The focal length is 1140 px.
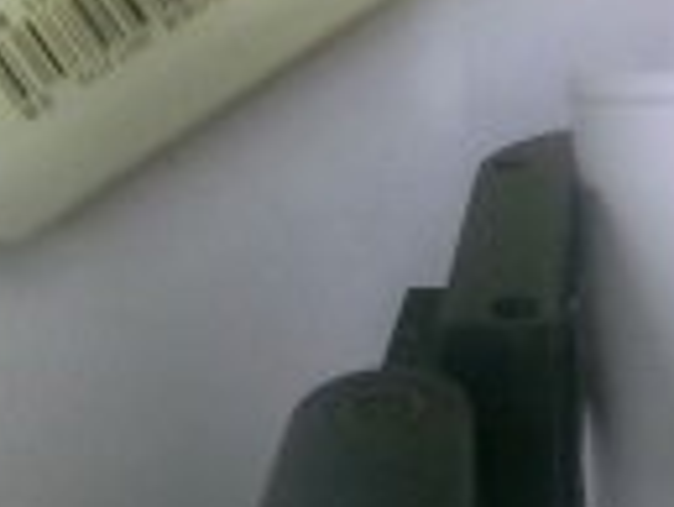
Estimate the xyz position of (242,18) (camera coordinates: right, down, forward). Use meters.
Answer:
(-0.009, -0.024, 0.119)

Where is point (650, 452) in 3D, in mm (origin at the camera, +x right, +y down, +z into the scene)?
(25, 16, 89)

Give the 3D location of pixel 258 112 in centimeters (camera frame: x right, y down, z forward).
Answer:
(-0.8, -1.6, 13.3)

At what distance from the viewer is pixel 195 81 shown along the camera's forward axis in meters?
0.121

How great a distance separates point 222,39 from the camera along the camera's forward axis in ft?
0.390

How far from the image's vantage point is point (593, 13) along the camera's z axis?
0.426ft

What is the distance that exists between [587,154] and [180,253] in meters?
0.058

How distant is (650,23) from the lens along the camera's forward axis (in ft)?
0.423

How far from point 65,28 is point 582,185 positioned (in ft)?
0.185

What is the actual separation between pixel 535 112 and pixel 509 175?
1.54 inches

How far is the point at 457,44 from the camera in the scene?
131mm

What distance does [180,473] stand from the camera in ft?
0.439

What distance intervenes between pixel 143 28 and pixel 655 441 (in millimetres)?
65

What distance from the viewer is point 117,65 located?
0.390ft

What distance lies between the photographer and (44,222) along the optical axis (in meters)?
0.126

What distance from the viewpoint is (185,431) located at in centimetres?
13.4

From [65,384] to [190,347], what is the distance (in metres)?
0.014
